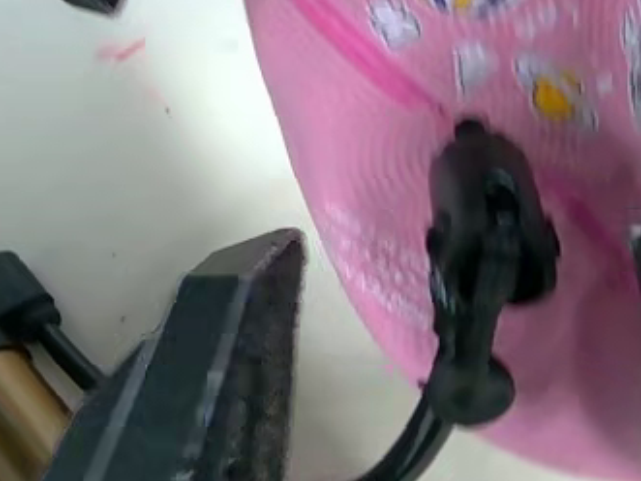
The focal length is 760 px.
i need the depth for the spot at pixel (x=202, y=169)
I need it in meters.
0.268 meters.
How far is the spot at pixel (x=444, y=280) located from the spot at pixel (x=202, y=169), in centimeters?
17.5 centimeters.
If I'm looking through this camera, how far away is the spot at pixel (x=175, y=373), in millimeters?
69 millimeters.
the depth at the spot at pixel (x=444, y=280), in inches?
4.1 inches.
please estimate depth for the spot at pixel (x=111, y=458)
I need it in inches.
2.5 inches.
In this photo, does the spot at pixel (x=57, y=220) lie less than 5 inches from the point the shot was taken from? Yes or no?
No.
